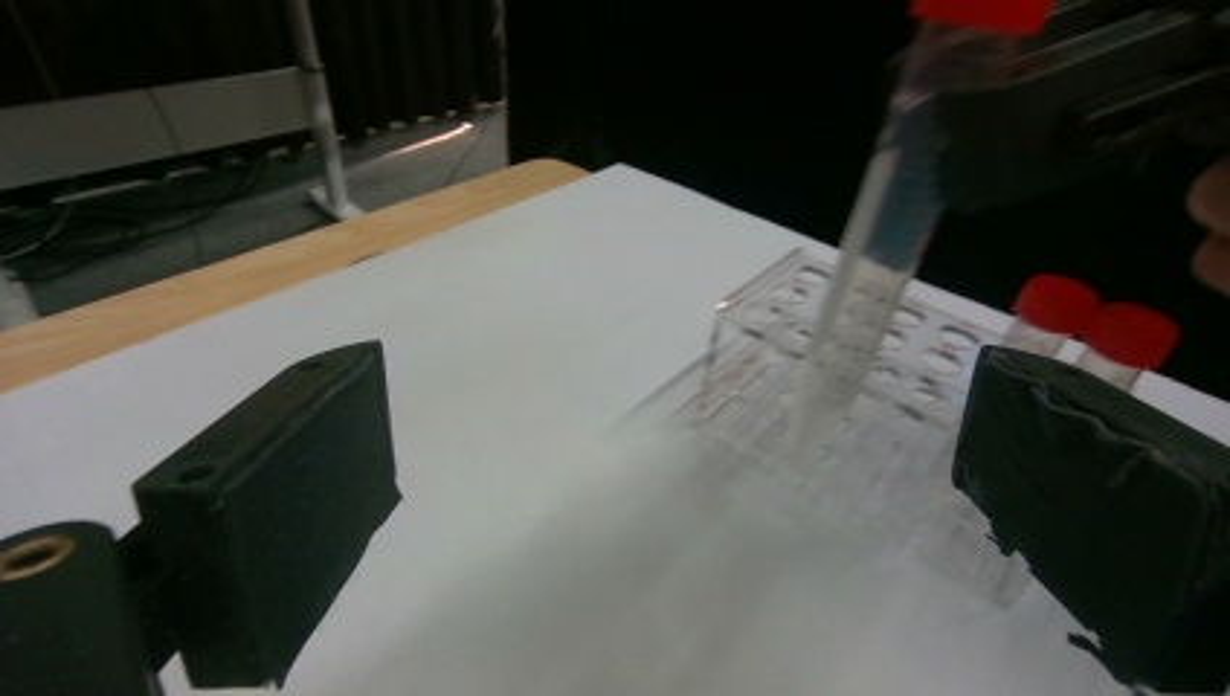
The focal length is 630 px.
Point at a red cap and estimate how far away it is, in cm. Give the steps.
Position in the image: (1132, 332)
Edge pixels: (1120, 360), (1146, 308)
Size in the image = sqrt((1146 - 1120)^2 + (360 - 308)^2) = 58 px
Physical size ≈ 1.8 cm
Depth = focal length * physical size / size in the image = 630 * 1.8 / 58 = 19.6 cm
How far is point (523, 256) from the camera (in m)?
0.445
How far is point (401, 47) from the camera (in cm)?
213.5
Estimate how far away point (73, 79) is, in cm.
148.3
